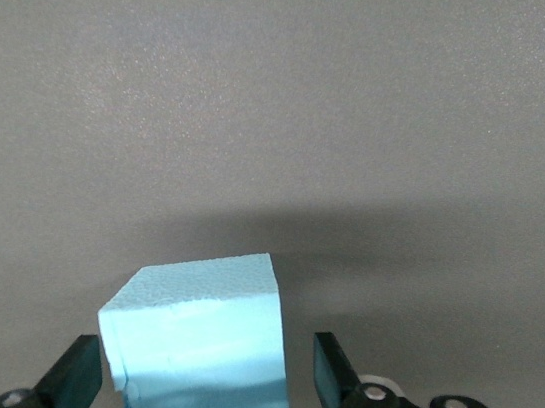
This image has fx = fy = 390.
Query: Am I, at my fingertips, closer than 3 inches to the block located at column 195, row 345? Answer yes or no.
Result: yes
